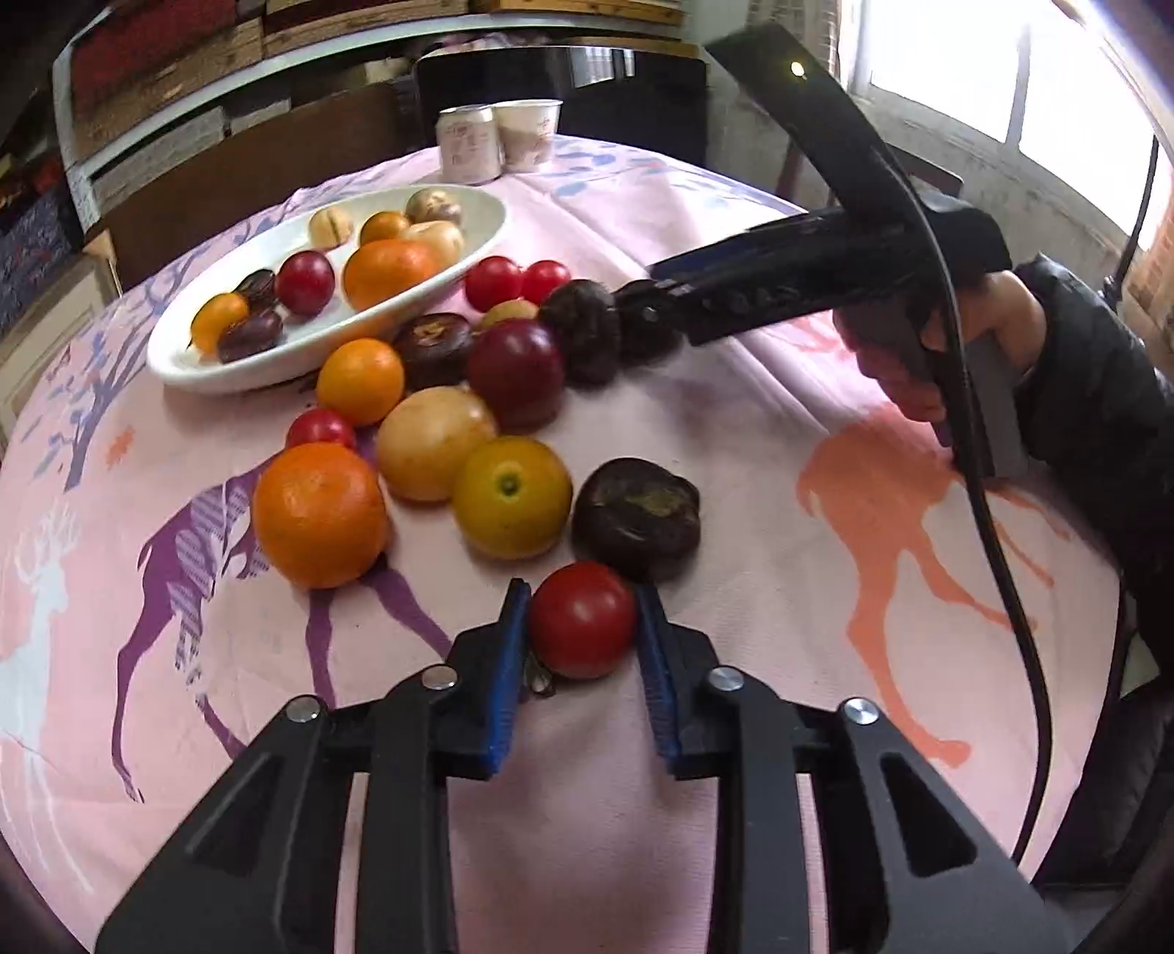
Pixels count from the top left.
Input: Which is safer from a crop that removes the top part of the photo, the dark brown fruit at 580,316 or the yellow fruit at 511,498?
Output: the yellow fruit
Input: Scanning upward from the bottom edge of the image, which of the dark brown fruit at 580,316 or the yellow fruit at 511,498 do you hit first?
Output: the yellow fruit
Input: Say someone nudges the white plate at 307,346 straight toward the middle of the picture. Would it slide left or right?
Output: right
